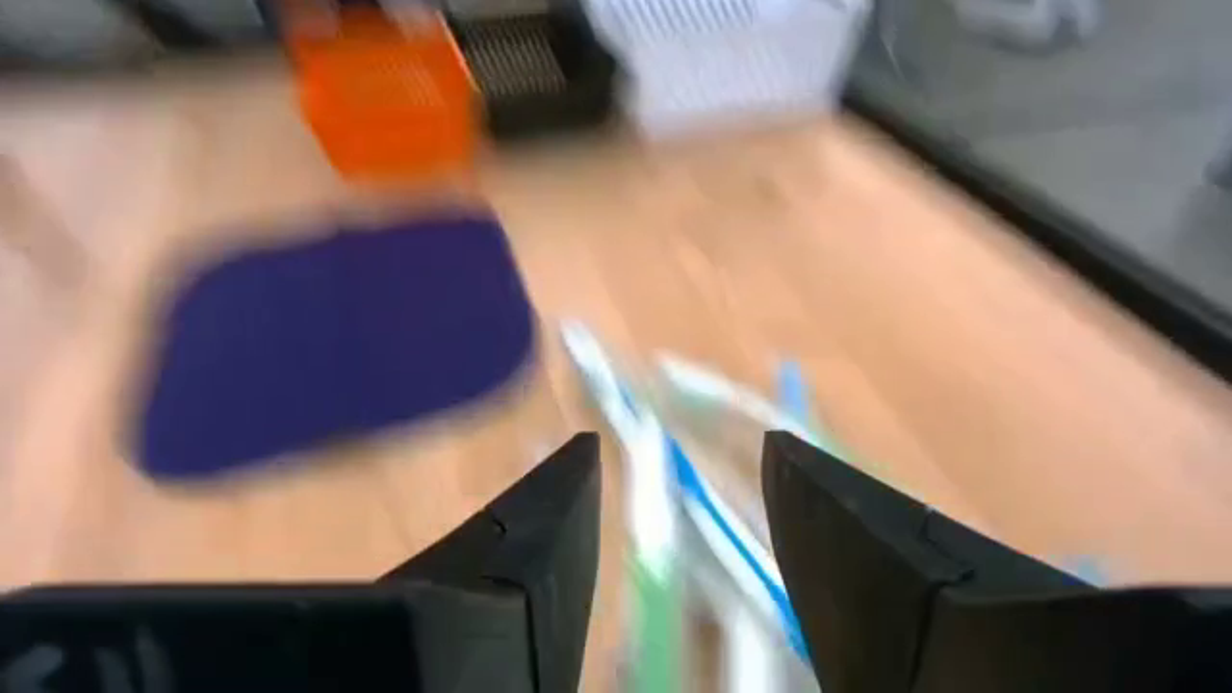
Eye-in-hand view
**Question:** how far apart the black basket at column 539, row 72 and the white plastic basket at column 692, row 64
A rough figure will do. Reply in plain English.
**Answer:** Estimated: 17 centimetres.

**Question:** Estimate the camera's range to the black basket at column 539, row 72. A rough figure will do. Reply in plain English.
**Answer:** Somewhere near 54 centimetres.

